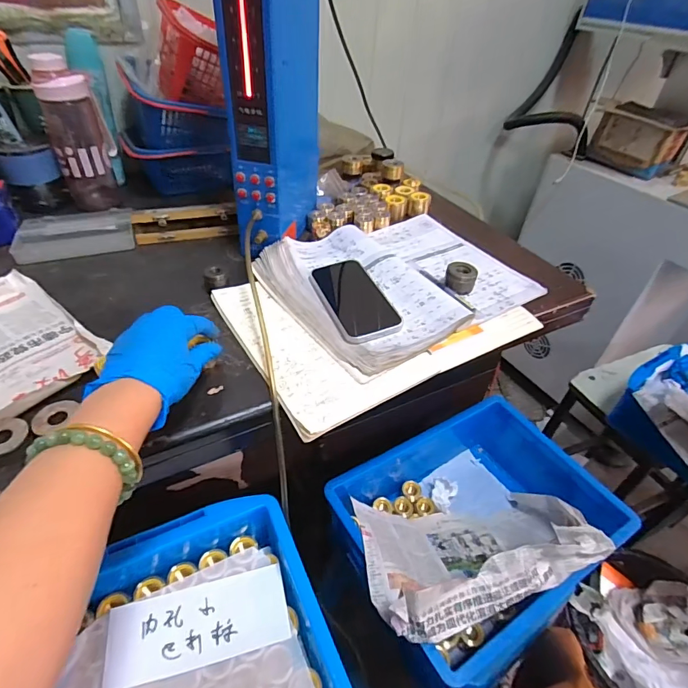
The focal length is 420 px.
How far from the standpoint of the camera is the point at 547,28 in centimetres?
103.3

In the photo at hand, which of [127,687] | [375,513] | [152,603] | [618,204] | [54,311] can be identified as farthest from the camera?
[618,204]

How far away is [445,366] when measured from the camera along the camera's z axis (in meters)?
0.49

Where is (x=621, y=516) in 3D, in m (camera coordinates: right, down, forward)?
(0.370, 0.230, 0.566)

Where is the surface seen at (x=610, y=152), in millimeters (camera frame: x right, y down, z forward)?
(635, -458, 1013)

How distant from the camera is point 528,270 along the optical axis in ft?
2.06

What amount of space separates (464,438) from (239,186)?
21.61 inches

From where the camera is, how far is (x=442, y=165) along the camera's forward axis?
1.18 m

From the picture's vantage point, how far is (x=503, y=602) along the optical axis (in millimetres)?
449

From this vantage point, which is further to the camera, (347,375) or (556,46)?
(556,46)

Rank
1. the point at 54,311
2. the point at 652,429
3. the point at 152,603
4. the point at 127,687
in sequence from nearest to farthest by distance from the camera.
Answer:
1. the point at 127,687
2. the point at 152,603
3. the point at 54,311
4. the point at 652,429

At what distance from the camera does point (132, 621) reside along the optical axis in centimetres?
40.6

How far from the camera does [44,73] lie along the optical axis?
1.937 ft

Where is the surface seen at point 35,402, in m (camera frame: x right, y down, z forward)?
(-0.294, 0.056, 0.406)

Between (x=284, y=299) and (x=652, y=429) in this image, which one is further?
(x=652, y=429)

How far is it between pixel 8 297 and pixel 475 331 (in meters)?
0.58

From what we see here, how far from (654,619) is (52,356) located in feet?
3.41

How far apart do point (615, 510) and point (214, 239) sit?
69.3 centimetres

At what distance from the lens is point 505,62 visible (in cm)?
104.4

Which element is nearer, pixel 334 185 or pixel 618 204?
pixel 334 185

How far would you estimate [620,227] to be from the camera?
1011 mm

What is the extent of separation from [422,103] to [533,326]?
766 mm

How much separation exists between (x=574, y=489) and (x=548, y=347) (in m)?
0.80
